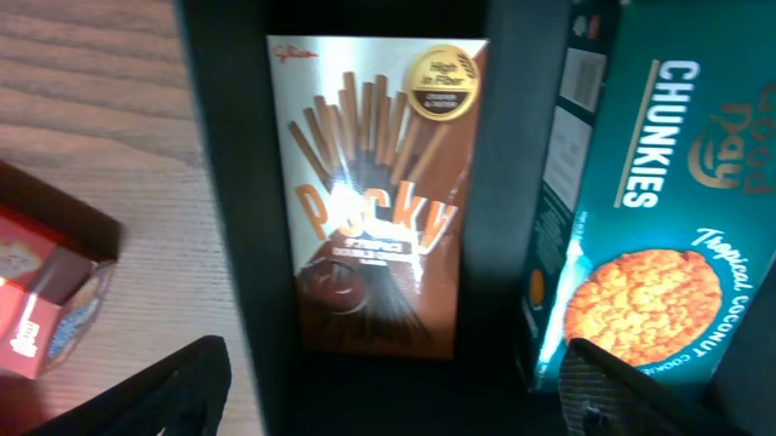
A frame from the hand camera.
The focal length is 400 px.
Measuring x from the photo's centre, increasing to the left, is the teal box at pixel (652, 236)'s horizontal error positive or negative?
negative
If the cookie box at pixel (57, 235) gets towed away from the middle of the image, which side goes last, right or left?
right
